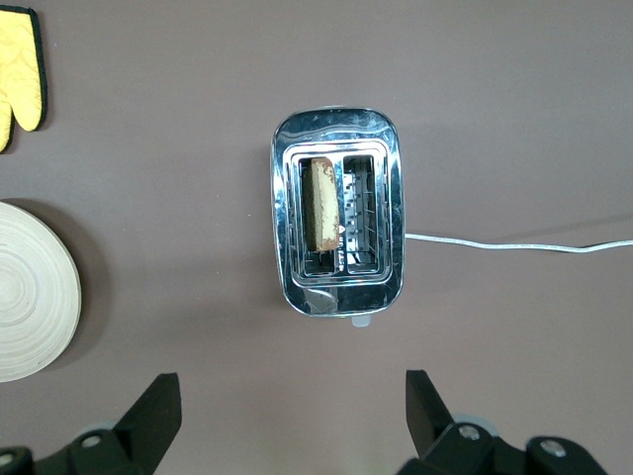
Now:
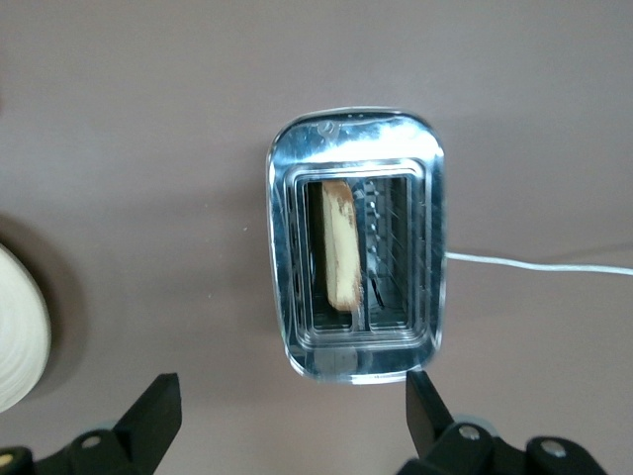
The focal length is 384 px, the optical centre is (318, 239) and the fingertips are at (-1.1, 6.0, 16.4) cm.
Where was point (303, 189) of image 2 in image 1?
[297, 165]
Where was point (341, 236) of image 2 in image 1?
[325, 189]
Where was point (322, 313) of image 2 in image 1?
[312, 262]
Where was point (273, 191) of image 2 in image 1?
[275, 164]
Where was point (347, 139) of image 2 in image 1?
[329, 127]
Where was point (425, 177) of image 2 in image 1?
[387, 155]
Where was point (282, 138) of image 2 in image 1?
[282, 126]
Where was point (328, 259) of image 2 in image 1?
[316, 214]
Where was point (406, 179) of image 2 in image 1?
[373, 157]
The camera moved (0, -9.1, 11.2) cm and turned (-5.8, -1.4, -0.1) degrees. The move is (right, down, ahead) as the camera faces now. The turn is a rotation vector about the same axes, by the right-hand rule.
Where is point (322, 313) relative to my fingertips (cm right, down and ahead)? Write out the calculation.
In image 1: (312, 262)
Lens distortion: small
Without the rotation = (312, 262) rotated by (5.8, 1.4, 0.1) degrees = (321, 223)
Disparity in y = 223 − 313 = -90 px
Pixels from centre = 223 − 239 = -16 px
Depth = (focal length × move down − pixels from centre × move ahead) / disparity = (384 × (-9.1) − (-16) × 11.2) / (-90) = (-3494.4 − (-179.2)) / (-90) = -3315.2 / (-90) = 36.8 cm
Right of the camera = (x − centre x) × depth / focal length = (322 − 318) × 36.8 / 384 = 0.4 cm
Down from the camera = (y − centre y) × depth / focal length = (313 − 239) × 36.8 / 384 = 7.1 cm
From the fingertips = (right, down, depth) − fingertips = (0.4, 7.1, 36.8) − (-1.1, 6.0, 16.4) = (1.5, 1.1, 20.4) cm
Between the fingers? no
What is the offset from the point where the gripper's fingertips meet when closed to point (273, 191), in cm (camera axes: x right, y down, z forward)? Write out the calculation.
In image 1: (275, 164)
Lens distortion: small
Without the rotation = (275, 164) rotated by (5.8, 1.4, 0.1) degrees = (284, 123)
Disparity in y = 123 − 191 = -68 px
Pixels from centre = 123 − 239 = -116 px
Depth = (focal length × move down − pixels from centre × move ahead) / disparity = (384 × (-9.1) − (-116) × 11.2) / (-68) = (-3494.4 − (-1299.2)) / (-68) = -2195.2 / (-68) = 32.3 cm
Right of the camera = (x − centre x) × depth / focal length = (273 − 318) × 32.3 / 384 = -3.8 cm
Down from the camera = (y − centre y) × depth / focal length = (191 − 239) × 32.3 / 384 = -4.0 cm
From the fingertips = (right, down, depth) − fingertips = (-3.8, -4.0, 32.3) − (-1.1, 6.0, 16.4) = (-2.7, -10.0, 15.9) cm
Between the fingers? no
